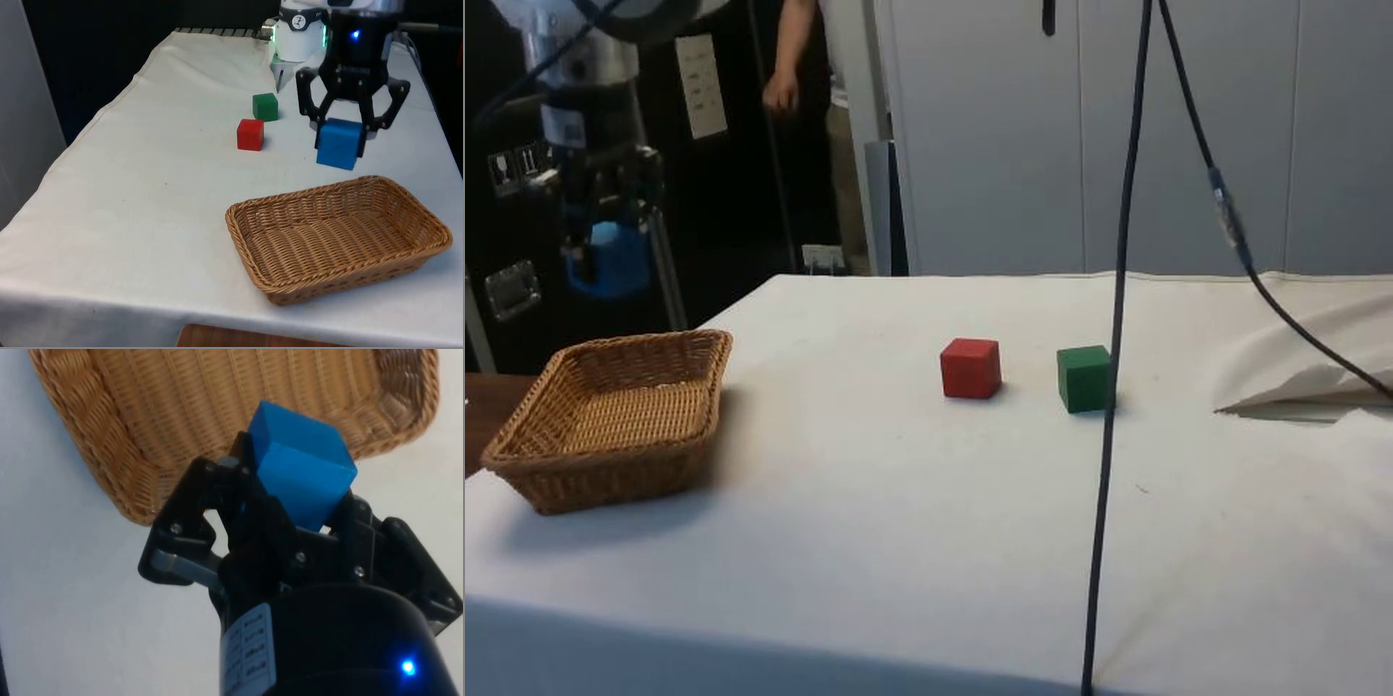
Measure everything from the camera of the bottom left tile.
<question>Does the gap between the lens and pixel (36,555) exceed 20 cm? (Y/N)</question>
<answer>Y.</answer>
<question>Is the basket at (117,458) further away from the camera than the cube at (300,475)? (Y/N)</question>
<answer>Y.</answer>
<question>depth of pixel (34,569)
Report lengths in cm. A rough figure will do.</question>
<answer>48 cm.</answer>
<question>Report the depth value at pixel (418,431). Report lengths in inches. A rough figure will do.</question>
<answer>15 in.</answer>
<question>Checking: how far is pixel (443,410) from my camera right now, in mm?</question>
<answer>444 mm.</answer>
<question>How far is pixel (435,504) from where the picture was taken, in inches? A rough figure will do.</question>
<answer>20 in.</answer>
